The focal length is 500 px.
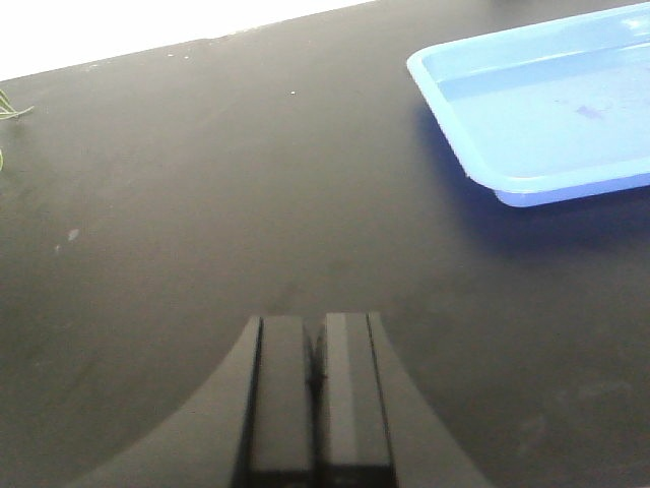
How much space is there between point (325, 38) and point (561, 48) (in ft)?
0.99

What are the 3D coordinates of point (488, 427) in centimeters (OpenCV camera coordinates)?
(7.6, 8.9, 21.9)

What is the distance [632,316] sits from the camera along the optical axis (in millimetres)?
250

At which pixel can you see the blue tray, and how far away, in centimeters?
[538,113], 41.1 centimeters

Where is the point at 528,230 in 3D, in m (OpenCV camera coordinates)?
(0.132, 0.005, 0.310)

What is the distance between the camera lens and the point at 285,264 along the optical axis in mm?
328

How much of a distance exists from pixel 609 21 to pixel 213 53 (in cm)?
48.2

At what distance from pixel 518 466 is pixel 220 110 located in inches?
17.59

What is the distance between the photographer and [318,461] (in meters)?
0.07

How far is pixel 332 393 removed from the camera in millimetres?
85

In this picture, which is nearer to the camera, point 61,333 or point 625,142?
point 61,333

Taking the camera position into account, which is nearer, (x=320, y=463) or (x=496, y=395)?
(x=320, y=463)

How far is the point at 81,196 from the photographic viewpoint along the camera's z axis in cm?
45.3

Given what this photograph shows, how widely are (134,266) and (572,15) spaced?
542 mm

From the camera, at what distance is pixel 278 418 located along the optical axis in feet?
0.27

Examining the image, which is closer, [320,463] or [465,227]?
[320,463]

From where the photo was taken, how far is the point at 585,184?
0.29m

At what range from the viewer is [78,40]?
0.78m
